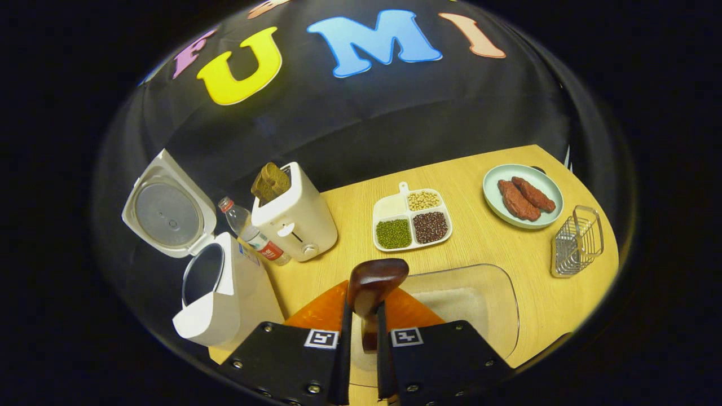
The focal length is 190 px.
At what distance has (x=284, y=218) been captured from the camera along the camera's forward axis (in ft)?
0.964

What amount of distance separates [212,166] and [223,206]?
42.5 cm

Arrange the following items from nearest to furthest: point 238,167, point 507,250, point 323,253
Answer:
point 507,250 < point 323,253 < point 238,167

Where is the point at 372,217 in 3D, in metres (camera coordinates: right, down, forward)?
(0.025, 0.032, 0.435)

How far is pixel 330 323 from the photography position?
0.080 meters

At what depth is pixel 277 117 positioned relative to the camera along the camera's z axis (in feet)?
1.467

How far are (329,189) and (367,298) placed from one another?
59.0cm

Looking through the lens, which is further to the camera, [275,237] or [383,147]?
[383,147]

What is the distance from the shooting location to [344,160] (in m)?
0.584

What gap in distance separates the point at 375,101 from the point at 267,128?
1.139 ft

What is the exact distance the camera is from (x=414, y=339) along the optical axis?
0.059 meters

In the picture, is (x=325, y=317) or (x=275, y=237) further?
(x=275, y=237)

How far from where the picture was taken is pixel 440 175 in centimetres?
46.4

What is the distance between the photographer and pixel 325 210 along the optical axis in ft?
1.434

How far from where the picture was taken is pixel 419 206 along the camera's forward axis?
392 millimetres

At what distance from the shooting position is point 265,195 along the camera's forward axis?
0.325 metres

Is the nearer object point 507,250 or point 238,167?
point 507,250

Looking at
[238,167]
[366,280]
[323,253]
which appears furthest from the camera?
[238,167]

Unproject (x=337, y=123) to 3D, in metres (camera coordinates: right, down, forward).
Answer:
(-0.076, -0.284, 0.490)

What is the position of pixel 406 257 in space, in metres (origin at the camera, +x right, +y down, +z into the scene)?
(0.085, 0.112, 0.324)

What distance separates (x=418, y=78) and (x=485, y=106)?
26.2 cm

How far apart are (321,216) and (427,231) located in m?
0.218

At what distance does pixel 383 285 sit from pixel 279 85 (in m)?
0.589
